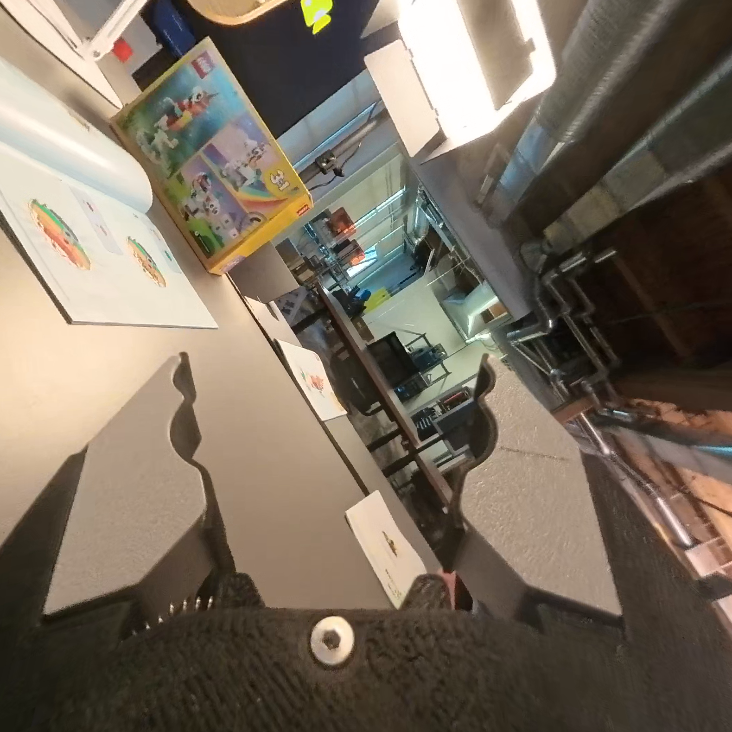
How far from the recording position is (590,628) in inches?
2.22

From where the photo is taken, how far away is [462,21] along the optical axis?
0.459 meters

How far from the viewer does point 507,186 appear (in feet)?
13.444

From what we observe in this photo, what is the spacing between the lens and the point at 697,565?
5096 millimetres

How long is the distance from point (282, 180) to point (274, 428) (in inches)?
10.44

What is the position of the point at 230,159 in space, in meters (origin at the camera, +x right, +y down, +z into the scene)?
(-0.150, -0.221, 0.401)

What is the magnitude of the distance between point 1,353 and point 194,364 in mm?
133

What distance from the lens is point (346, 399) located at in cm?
304.3

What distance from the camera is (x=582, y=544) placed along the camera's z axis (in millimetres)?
68

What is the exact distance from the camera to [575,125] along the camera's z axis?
9.377 feet

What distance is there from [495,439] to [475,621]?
4.6 cm

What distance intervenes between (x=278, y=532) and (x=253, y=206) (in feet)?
1.100

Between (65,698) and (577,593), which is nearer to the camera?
(65,698)

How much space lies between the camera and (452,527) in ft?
0.240

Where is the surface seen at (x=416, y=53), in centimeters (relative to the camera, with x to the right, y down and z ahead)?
(7.9, -52.7, 66.8)

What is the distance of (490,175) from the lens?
14.528 feet

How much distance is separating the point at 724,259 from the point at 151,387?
14.161 ft

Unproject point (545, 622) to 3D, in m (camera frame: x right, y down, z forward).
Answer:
(0.026, 0.039, 0.057)

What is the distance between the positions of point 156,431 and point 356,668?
0.226 feet
